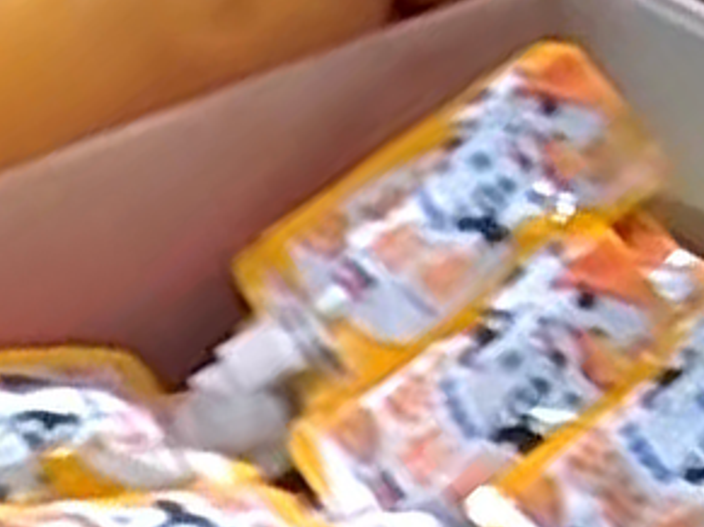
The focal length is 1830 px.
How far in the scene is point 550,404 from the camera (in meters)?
0.459

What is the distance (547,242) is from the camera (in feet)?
1.579

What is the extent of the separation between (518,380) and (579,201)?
0.185 ft

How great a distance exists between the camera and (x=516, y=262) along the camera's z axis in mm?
483

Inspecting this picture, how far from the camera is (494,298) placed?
1.570ft

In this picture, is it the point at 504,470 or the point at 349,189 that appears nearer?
the point at 504,470

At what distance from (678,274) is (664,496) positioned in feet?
0.261

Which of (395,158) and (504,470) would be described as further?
(395,158)

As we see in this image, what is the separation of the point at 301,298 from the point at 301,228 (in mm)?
26

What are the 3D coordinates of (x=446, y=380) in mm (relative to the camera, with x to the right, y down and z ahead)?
(24, 30, 471)

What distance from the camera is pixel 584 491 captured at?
1.434ft

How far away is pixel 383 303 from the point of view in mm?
498

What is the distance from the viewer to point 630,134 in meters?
0.493

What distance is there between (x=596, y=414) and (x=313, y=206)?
0.388 ft

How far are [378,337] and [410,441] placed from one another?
3.5 cm

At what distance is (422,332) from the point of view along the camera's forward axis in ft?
1.612

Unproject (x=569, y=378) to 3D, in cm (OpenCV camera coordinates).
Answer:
(5.5, 2.9, 45.9)

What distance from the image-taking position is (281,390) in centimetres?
51.3

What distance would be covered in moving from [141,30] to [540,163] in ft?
0.381

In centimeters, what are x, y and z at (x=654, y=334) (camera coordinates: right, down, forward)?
(7.5, 1.8, 45.4)
